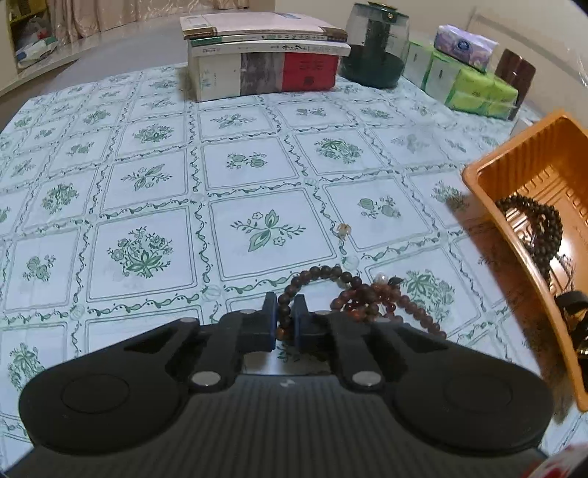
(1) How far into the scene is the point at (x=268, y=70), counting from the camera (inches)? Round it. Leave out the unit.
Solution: 13
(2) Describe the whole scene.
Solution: A table with a pale, green floral-patterned covering has dark brown beads lying on it, with a black gripper in front of them. An orange-brown container holding more dark beads sits at the right. Toward the back are a box-like stack with red and white sides, a dark jar-like object and some green packages.
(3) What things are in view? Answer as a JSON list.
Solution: ["black gripper", "dark brown beads", "floral-patterned table covering", "orange-brown container", "red and white box-like stack", "dark jar-like object", "green packages", "purple and white package"]
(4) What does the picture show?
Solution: A black gripper is positioned by a string of dark brown beads on a floral-patterned table.
